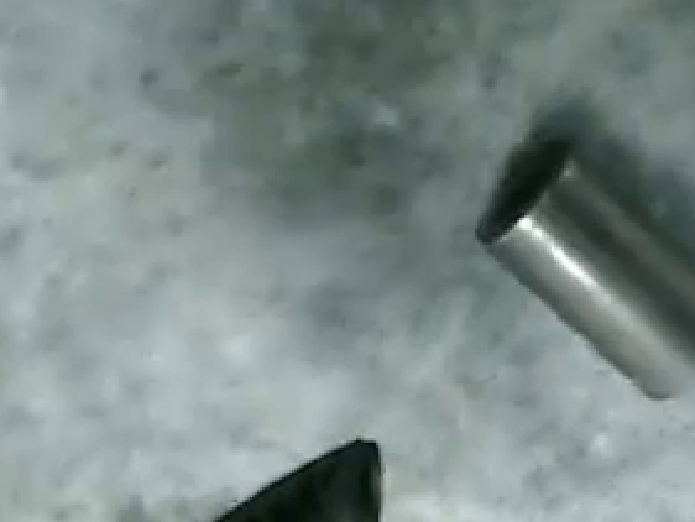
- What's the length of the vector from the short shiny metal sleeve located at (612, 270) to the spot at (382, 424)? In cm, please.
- Best guess: 3.9 cm.
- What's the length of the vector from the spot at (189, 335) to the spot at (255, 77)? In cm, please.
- Best guess: 3.6 cm.
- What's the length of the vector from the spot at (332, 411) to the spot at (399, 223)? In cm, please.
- Best guess: 2.8 cm.
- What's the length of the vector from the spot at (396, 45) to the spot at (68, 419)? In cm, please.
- Best guess: 6.6 cm.
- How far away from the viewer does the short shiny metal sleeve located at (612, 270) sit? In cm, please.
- I'd estimate 15.1 cm.
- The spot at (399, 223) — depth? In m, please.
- It's about 0.150 m away.
